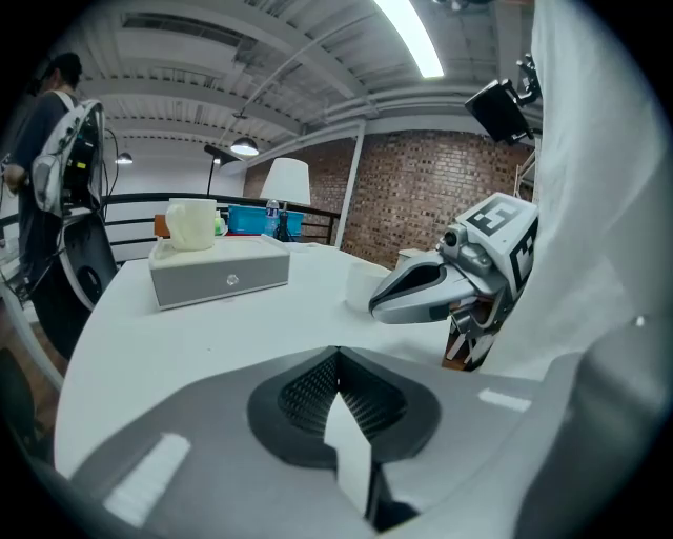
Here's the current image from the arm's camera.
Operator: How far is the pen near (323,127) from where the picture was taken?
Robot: I can't find the pen in this picture.
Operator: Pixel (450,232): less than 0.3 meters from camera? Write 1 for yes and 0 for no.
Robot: 1
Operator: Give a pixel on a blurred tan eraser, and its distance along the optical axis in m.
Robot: This image doesn't seem to have a blurred tan eraser in it.
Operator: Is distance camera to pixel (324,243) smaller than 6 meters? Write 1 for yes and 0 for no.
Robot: 1
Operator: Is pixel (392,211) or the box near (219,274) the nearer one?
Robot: the box near (219,274)
